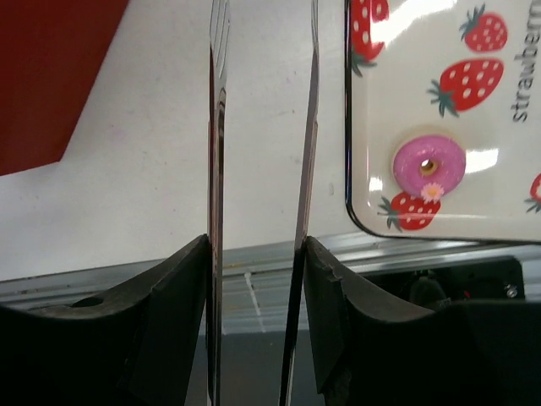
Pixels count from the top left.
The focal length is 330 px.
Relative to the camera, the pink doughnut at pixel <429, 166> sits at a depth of 323 mm.
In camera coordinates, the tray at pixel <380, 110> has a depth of 345 mm.
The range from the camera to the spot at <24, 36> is 305 mm.
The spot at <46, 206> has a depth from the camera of 532 mm.
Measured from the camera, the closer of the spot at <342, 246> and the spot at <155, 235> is the spot at <342, 246>.
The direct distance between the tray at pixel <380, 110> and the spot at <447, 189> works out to 104 mm.
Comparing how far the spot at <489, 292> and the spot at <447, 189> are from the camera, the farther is the spot at <489, 292>.
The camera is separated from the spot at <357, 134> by 356 mm.
